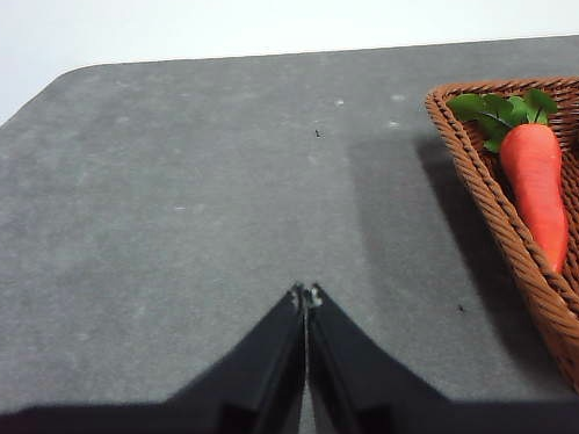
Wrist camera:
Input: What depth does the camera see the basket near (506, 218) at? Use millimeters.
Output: 260mm
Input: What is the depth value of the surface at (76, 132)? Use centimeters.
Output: 54.0cm
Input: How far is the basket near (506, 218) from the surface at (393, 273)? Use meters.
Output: 0.086m
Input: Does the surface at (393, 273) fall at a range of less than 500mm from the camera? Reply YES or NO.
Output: YES
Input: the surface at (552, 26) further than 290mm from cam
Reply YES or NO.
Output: YES
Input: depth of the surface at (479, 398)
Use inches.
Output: 9.8in
